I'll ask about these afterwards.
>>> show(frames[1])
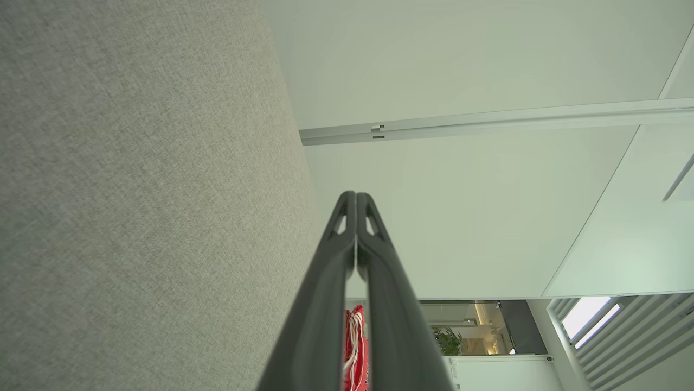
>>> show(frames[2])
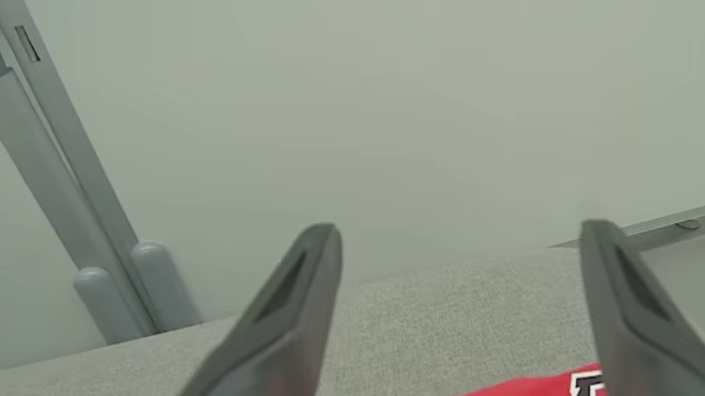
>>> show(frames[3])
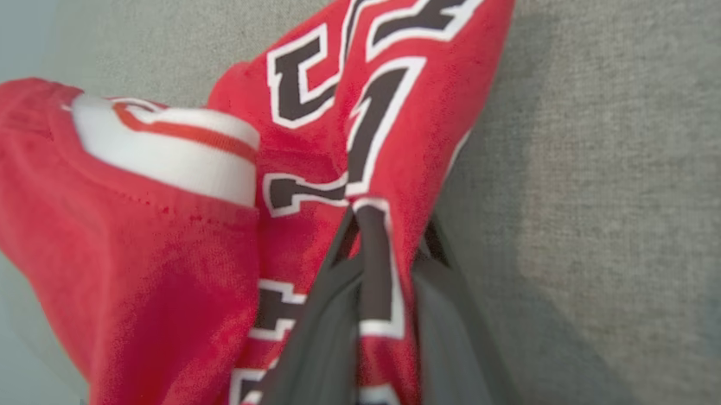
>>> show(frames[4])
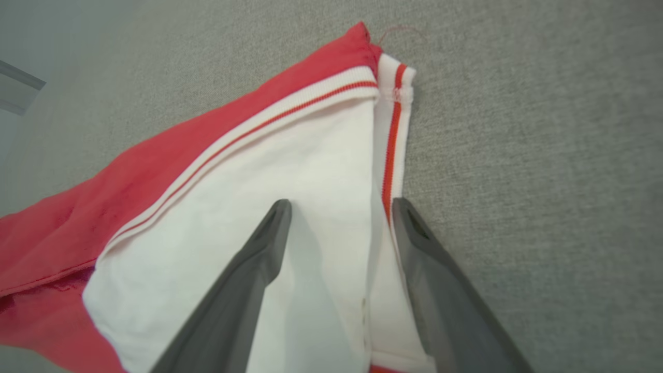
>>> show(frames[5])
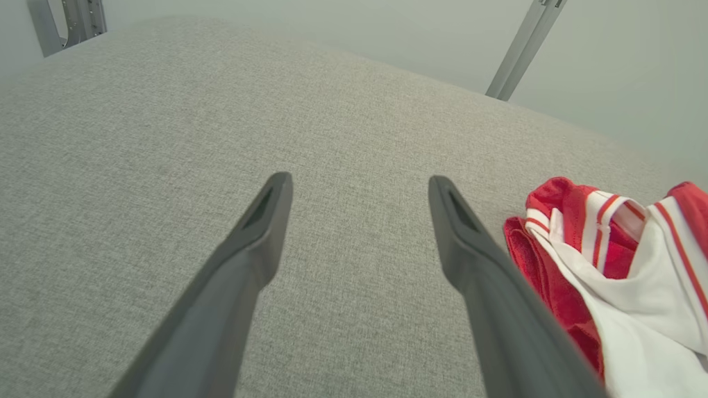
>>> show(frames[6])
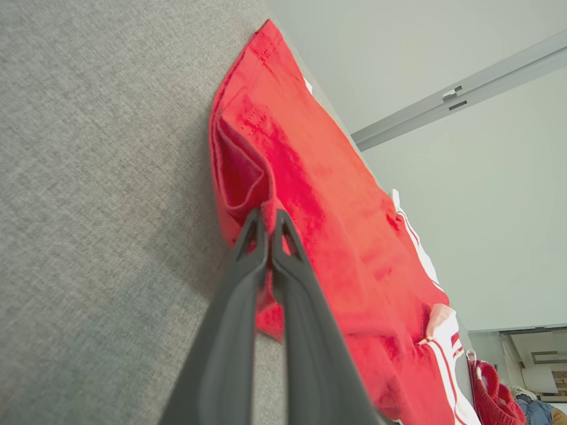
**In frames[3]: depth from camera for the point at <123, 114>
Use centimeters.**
11.0

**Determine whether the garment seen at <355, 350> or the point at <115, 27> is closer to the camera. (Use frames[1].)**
point at <115, 27>

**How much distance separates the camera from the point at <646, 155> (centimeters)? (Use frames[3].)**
8.5

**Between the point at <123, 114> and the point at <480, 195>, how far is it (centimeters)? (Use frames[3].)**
9.4

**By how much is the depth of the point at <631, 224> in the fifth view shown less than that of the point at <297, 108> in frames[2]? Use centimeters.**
43.6

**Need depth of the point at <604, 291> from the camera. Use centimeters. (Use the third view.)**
8.9

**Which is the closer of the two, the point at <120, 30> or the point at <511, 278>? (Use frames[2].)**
point at <511, 278>

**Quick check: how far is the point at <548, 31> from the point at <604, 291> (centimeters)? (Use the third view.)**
6.1

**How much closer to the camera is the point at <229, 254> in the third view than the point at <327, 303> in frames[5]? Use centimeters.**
8.7

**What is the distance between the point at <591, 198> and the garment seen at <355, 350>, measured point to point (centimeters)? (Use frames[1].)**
88.0

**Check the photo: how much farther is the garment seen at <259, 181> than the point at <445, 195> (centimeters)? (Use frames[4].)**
2.2

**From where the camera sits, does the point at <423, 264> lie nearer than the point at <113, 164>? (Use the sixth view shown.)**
No.

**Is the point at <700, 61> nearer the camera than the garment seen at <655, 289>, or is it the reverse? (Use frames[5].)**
garment seen at <655, 289>

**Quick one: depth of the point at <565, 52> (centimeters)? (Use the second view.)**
64.7

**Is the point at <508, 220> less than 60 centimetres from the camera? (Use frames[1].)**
No.

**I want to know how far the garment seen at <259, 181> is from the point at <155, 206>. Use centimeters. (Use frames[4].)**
6.6

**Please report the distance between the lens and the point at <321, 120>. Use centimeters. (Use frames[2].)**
65.3

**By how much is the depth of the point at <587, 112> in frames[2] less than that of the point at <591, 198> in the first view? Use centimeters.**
12.8

